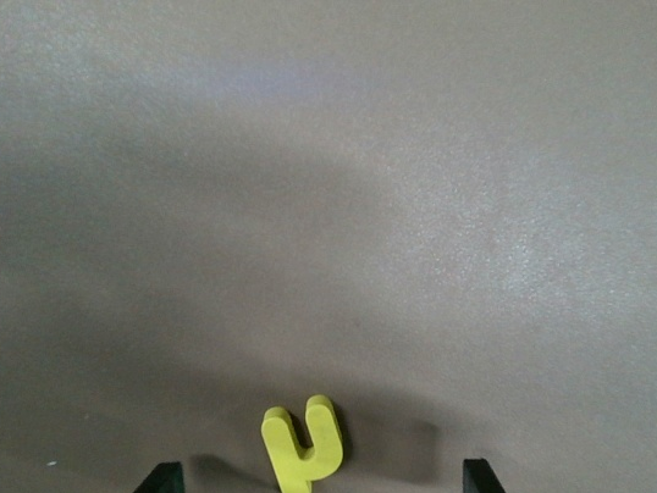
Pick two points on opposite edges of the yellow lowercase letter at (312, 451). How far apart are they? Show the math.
Physical size ≈ 2.4 cm
Endpoints: (271, 464), (342, 442)
Apparent size = sqrt((342 - 271)^2 + (464 - 442)^2) = 74 px
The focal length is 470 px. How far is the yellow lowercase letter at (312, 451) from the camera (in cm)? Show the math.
Distance from the camera = focal length * physical size / apparent size = 470 * 2.4 / 74 = 15.2 cm
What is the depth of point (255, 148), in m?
0.14
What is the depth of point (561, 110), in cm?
14.5
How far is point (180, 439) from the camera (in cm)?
15.6
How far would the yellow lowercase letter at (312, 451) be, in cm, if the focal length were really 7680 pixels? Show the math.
Distance from the camera = focal length * physical size / apparent size = 7680 * 2.4 / 74 = 249.1 cm
